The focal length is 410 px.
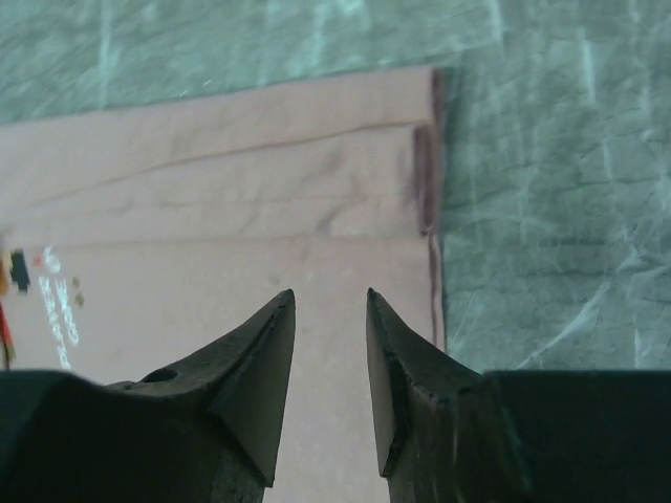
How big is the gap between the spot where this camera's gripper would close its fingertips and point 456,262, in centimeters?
6.6

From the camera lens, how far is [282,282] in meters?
0.22

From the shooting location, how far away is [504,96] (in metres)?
0.16

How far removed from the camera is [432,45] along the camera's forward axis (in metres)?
0.17

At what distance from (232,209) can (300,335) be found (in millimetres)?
79

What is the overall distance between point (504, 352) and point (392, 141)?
0.346ft

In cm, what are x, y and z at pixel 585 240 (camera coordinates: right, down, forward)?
(9.5, -0.3, 16.0)

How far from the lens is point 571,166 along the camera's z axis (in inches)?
6.15

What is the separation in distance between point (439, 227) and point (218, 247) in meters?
0.13

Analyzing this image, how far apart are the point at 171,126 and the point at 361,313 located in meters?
0.15

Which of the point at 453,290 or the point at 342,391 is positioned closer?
the point at 453,290

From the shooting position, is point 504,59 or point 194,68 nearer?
point 504,59

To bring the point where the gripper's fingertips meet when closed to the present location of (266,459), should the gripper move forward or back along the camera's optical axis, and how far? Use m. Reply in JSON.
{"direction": "back", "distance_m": 0.044}

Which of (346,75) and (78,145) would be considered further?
(78,145)

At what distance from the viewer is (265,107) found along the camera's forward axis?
20.5cm

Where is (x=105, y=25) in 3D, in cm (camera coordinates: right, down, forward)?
(-13.9, -13.1, 23.8)

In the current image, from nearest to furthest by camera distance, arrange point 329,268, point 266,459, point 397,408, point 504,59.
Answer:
1. point 397,408
2. point 266,459
3. point 504,59
4. point 329,268

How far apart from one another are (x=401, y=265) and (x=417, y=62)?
88 mm

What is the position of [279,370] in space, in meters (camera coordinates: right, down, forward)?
(-0.019, 0.036, 0.123)

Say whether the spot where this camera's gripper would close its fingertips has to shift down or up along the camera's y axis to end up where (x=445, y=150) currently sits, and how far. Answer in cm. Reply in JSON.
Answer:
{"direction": "up", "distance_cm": 6.0}

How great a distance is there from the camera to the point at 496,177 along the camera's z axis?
0.17 metres

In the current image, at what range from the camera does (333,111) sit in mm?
188

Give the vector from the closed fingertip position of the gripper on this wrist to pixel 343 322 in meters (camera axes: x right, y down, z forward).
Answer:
(0.005, 0.019, 0.065)

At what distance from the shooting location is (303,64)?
192 mm

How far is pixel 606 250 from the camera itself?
158 mm

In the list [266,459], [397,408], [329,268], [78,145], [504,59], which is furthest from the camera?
[78,145]

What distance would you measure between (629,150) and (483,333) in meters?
0.09
